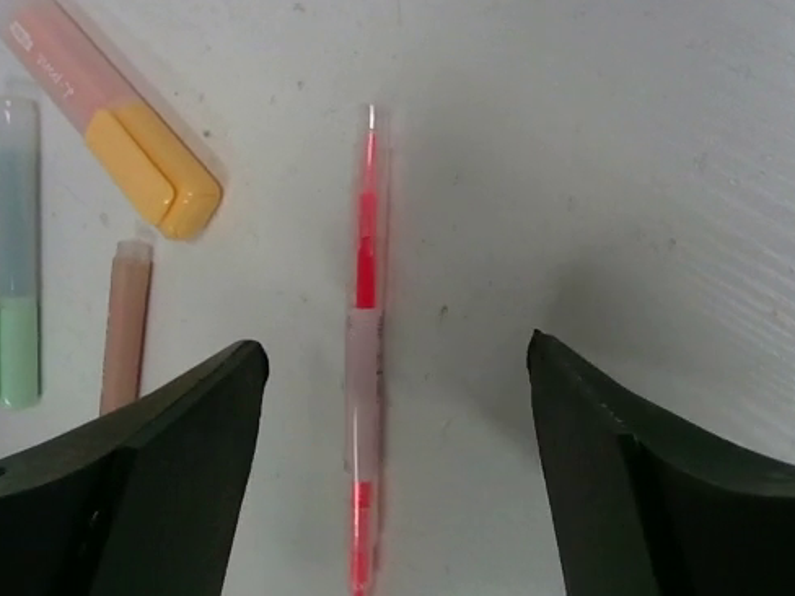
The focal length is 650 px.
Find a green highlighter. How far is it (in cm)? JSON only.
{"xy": [4, 311], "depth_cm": 23.4}
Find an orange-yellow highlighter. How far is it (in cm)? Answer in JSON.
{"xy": [160, 175], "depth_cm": 18.7}
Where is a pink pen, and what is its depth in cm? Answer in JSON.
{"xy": [373, 170], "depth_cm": 17.1}
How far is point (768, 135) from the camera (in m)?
0.129
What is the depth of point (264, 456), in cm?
20.1
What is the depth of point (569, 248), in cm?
15.0
